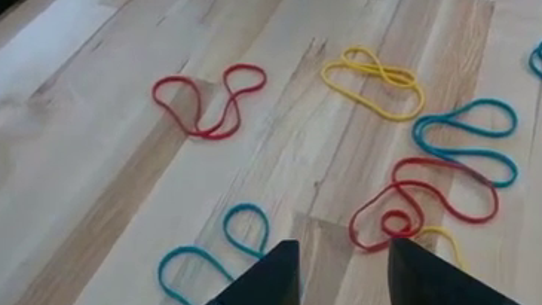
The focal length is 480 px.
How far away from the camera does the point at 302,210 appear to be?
0.29 metres

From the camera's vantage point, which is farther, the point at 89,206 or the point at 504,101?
the point at 504,101

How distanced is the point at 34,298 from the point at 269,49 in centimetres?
23.8

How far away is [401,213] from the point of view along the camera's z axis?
28.2cm

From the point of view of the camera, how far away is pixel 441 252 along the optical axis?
0.26 metres

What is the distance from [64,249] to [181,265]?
71 millimetres

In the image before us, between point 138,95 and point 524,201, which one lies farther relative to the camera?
point 138,95

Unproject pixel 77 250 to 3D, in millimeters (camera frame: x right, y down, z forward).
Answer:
(-111, 57, 283)

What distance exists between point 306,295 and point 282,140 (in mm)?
111

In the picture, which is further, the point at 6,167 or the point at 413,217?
the point at 6,167

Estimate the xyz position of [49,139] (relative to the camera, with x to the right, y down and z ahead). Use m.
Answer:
(-0.151, -0.009, 0.341)

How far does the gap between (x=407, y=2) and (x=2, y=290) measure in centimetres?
36.8

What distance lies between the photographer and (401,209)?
0.28 meters

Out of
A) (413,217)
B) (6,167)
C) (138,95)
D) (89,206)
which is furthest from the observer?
(138,95)

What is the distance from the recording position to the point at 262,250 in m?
0.27

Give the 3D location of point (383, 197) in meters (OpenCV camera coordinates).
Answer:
(0.069, 0.027, 0.291)

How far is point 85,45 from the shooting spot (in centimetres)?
40.5

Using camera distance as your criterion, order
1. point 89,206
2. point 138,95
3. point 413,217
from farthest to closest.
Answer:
point 138,95 > point 89,206 > point 413,217

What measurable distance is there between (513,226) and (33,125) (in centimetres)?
32.5

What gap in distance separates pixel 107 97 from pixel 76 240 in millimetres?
120

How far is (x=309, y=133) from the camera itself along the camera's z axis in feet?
1.08

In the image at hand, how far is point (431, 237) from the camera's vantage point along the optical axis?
0.27 meters

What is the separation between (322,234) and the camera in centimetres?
27.8
